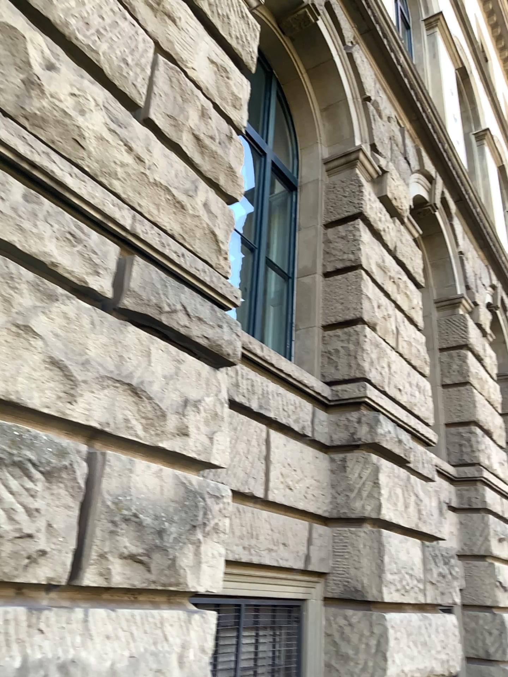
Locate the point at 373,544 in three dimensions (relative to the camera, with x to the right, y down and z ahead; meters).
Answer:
(0.79, 1.41, 3.73)

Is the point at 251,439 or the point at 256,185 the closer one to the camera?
the point at 251,439

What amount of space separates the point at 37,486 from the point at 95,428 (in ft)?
1.19

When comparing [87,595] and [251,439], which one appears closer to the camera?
[87,595]

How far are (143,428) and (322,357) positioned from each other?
8.02 feet

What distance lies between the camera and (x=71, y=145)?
224 cm

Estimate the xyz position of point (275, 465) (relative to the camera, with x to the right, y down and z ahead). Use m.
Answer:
(0.15, 0.88, 3.69)

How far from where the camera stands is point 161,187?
2.69m

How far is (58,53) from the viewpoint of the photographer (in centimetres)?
226

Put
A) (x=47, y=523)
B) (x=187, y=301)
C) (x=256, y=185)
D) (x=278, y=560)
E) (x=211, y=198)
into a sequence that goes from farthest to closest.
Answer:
1. (x=256, y=185)
2. (x=278, y=560)
3. (x=211, y=198)
4. (x=187, y=301)
5. (x=47, y=523)

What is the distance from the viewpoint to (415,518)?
4.89 m

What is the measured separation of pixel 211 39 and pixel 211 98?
467mm

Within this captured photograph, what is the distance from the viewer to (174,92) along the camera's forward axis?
295cm

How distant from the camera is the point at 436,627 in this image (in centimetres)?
432

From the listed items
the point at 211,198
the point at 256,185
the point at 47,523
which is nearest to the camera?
the point at 47,523

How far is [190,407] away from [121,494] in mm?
575

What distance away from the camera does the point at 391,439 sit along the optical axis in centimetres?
471

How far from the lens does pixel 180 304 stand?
257cm

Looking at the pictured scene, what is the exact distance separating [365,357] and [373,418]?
22.0 inches

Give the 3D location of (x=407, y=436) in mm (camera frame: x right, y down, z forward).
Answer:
(1350, 918, 4930)

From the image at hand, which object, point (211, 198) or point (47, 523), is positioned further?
point (211, 198)

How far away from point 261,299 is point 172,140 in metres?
1.85

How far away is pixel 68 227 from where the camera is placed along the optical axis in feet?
6.89
